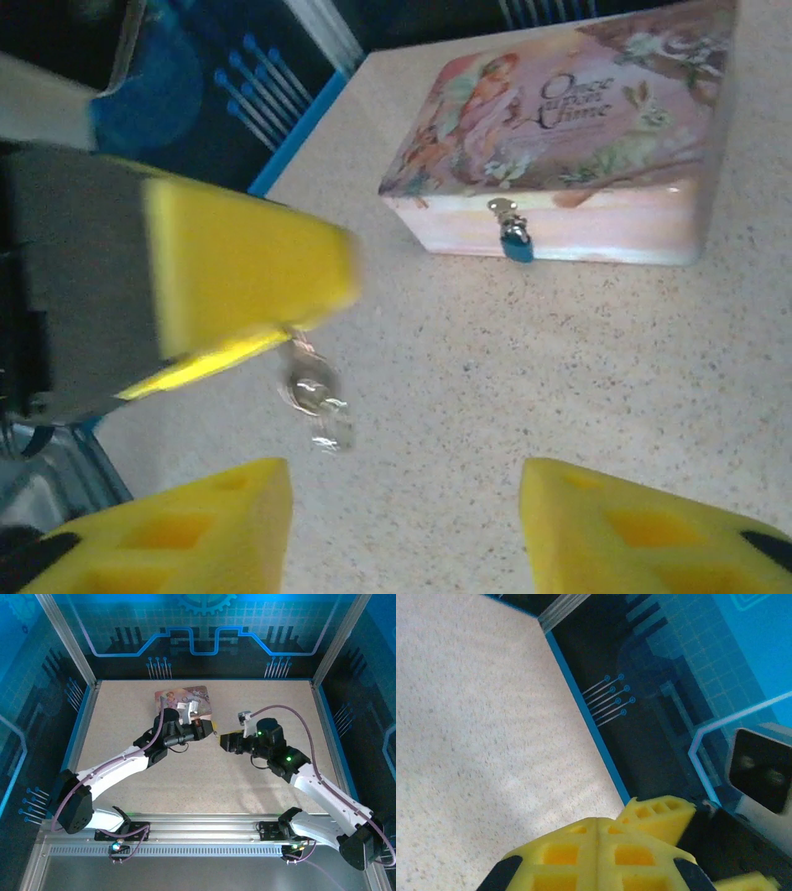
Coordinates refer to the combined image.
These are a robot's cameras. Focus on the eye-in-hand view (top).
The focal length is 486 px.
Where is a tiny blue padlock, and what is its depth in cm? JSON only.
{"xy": [516, 241], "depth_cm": 38.3}
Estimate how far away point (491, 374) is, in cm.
37.5
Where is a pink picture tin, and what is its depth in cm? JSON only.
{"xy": [582, 112], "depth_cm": 34.7}
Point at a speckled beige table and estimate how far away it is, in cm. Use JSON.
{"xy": [594, 371], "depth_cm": 33.5}
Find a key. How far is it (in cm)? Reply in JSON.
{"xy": [309, 390], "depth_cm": 11.3}
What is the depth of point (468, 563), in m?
0.31
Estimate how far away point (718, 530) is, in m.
0.06
